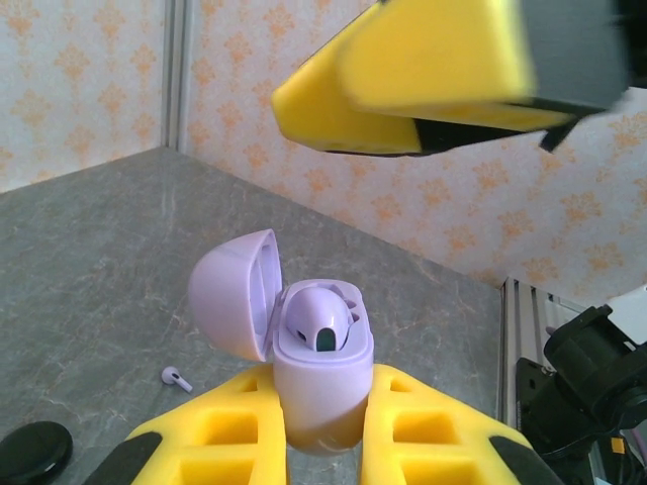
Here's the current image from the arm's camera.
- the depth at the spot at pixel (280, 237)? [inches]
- 24.7 in
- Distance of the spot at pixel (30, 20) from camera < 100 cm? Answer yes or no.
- yes
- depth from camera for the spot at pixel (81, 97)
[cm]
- 63.9 cm
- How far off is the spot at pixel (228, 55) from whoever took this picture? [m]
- 0.736 m
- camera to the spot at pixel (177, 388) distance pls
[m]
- 0.370 m
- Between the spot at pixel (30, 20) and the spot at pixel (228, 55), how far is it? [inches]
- 12.0 in
